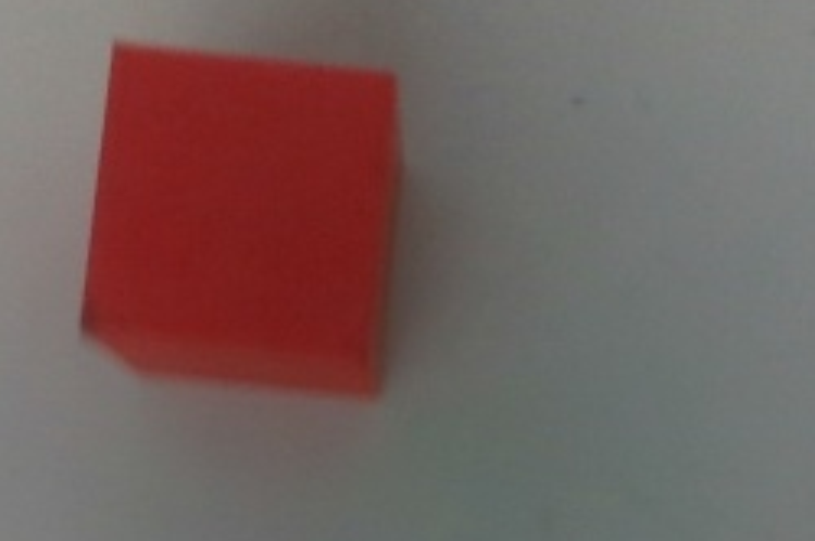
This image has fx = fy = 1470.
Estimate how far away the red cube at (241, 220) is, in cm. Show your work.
Real size ≈ 5.2 cm
Edges: (97, 205), (392, 236)
Size in the image = √((392 − 97)² + (236 − 205)²) = 297 px
Distance from the camera = focal length × real size / size in the image = 1470 × 5.2 / 297 = 25.7 cm
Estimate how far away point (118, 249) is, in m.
0.252
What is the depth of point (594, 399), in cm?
30.7
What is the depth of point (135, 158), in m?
0.253
